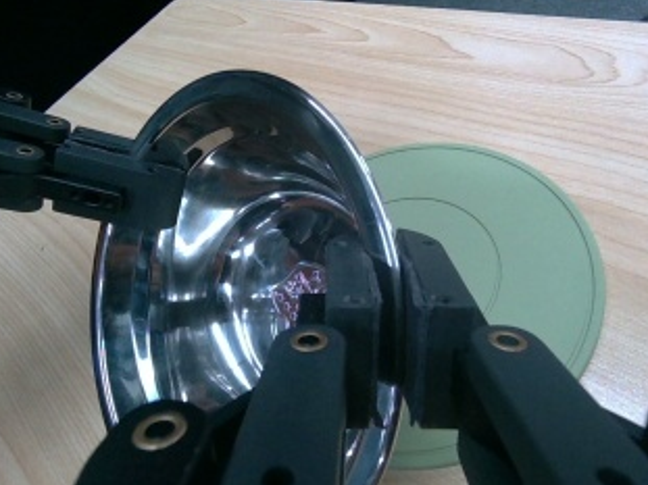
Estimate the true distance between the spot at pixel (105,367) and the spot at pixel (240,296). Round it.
Around 0.05 m
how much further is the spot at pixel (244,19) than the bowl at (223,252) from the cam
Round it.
Around 0.24 m
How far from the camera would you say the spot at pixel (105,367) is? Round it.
Around 0.16 m
